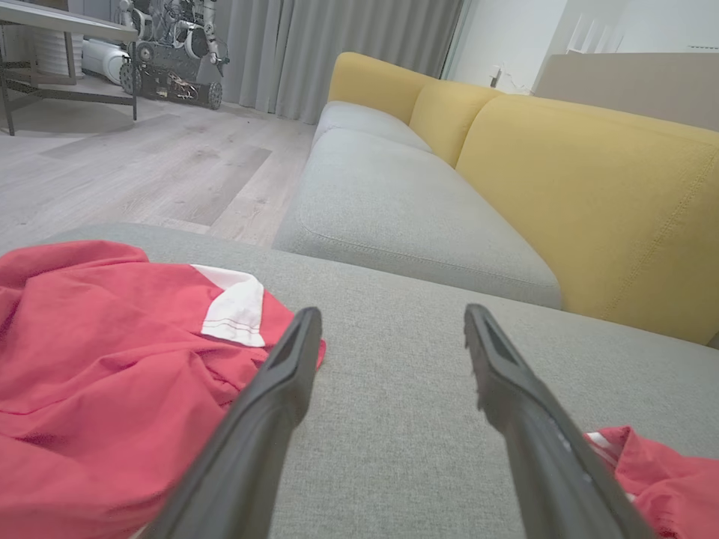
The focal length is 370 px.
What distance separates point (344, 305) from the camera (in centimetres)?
36.5

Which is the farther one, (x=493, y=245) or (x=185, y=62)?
(x=185, y=62)

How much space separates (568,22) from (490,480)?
199.7 cm

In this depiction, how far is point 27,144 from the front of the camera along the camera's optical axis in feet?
4.923

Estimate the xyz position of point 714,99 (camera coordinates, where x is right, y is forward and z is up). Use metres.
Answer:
(0.876, 0.816, 0.424)

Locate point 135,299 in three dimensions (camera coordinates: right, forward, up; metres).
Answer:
(-0.155, 0.265, -0.021)

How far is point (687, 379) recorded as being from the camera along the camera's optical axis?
0.390 m

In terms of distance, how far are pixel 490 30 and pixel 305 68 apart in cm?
168.5

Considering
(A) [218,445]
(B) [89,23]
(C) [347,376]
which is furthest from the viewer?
(B) [89,23]

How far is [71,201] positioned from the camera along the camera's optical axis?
3.907 feet

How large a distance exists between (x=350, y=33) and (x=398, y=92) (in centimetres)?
106.5

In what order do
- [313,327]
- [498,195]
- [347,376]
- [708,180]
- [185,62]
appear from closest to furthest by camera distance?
[313,327] → [347,376] → [708,180] → [498,195] → [185,62]

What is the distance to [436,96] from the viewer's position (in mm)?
2122

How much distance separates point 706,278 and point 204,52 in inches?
133.05

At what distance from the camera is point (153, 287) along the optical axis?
28.4cm

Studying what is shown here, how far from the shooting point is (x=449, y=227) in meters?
0.718

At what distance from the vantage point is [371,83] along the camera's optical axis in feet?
8.779

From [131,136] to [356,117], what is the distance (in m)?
1.113

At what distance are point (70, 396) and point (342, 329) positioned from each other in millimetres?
193

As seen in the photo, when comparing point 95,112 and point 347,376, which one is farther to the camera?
point 95,112

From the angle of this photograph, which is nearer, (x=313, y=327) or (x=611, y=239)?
(x=313, y=327)

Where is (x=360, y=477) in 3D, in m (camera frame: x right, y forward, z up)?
(0.001, 0.212, -0.123)

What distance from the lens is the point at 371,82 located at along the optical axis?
2.676 m
